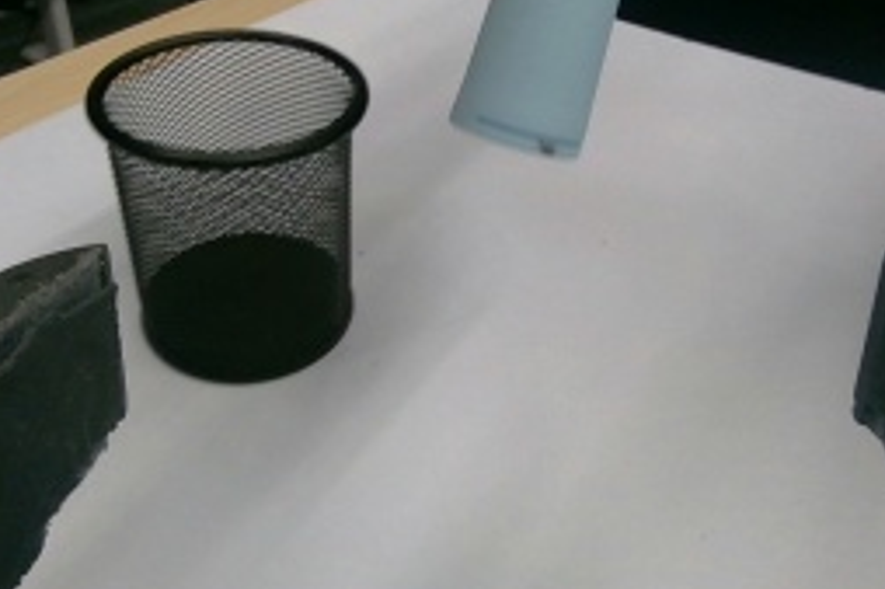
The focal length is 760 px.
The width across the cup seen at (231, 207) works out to 0.07 m.
